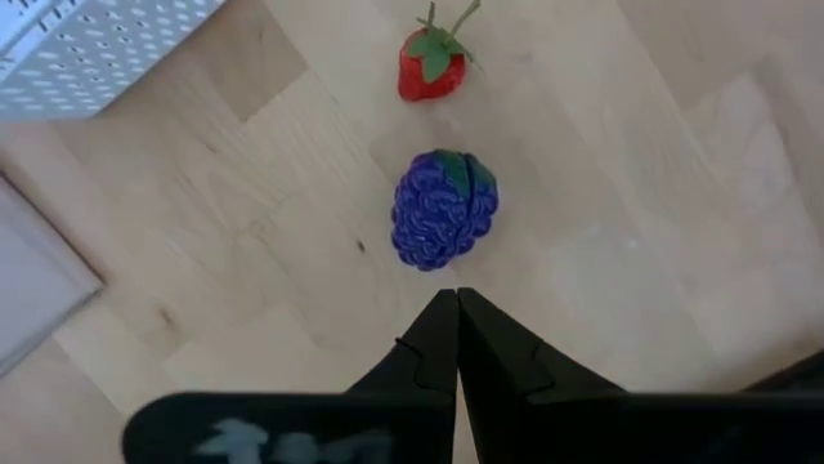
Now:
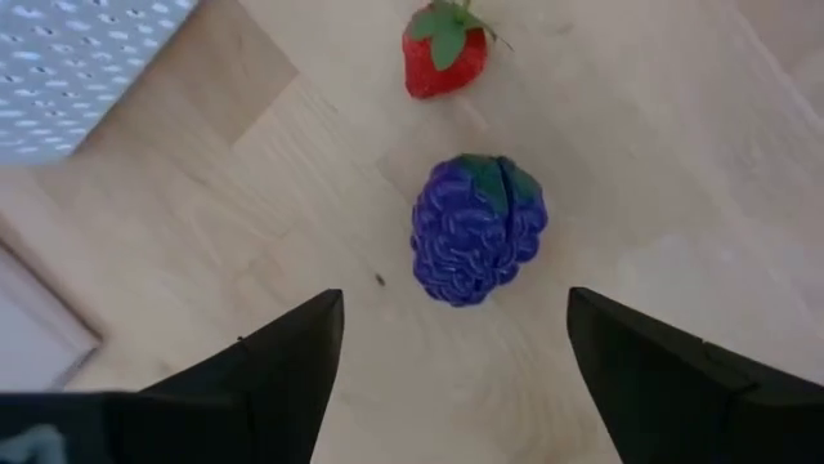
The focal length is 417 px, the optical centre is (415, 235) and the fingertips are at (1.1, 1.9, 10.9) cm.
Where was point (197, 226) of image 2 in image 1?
[206, 188]
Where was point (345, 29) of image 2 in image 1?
[352, 37]
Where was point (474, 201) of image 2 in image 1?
[444, 185]
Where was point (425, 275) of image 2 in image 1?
[401, 241]
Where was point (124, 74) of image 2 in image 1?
[157, 51]
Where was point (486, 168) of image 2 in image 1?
[455, 161]
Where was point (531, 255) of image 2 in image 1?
[484, 232]
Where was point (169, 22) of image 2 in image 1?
[202, 12]
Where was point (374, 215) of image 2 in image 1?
[362, 192]
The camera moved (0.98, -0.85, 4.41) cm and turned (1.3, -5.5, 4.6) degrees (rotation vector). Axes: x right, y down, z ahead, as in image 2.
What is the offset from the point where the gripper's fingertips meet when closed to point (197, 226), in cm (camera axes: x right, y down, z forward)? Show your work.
Same point in image 1: (206, 188)
Lens distortion: small
Without the rotation = (206, 188) rotated by (-1.3, 5.5, -4.6) degrees = (252, 214)
Disparity in x = 252 - 197 = 55 px
Pixels from centre = 252 - 415 = -163 px
Depth = (focal length · move right - pixels from centre · move ahead) / disparity = (417 · 0.98 - (-163) · 4.41) / 55 = (408.66 - (-718.83)) / 55 = 1127.49 / 55 = 20.5 cm
Right of the camera = (x - centre x) · depth / focal length = (197 - 415) · 20.5 / 417 = -10.7 cm
Down from the camera = (y - centre y) · depth / focal length = (226 - 235) · 20.5 / 417 = -0.4 cm
Offset = (right, down, depth) - fingertips = (-10.7, -0.4, 20.5) - (1.1, 1.9, 10.9) = (-11.8, -2.3, 9.6) cm
Would the fingertips close on that exact spot? no
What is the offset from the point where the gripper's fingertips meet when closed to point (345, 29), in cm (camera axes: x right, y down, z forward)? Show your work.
Same point in image 1: (352, 37)
Lens distortion: small
Without the rotation = (352, 37) rotated by (-1.3, 5.5, -4.6) degrees = (378, 55)
Disparity in x = 378 - 345 = 33 px
Pixels from centre = 378 - 415 = -37 px
Depth = (focal length · move right - pixels from centre · move ahead) / disparity = (417 · 0.98 - (-37) · 4.41) / 33 = (408.66 - (-163.17)) / 33 = 571.83 / 33 = 17.3 cm
Right of the camera = (x - centre x) · depth / focal length = (345 - 415) · 17.3 / 417 = -2.9 cm
Down from the camera = (y - centre y) · depth / focal length = (29 - 235) · 17.3 / 417 = -8.5 cm
Offset = (right, down, depth) - fingertips = (-2.9, -8.5, 17.3) - (1.1, 1.9, 10.9) = (-4.0, -10.4, 6.4) cm
Would the fingertips close on that exact spot? no
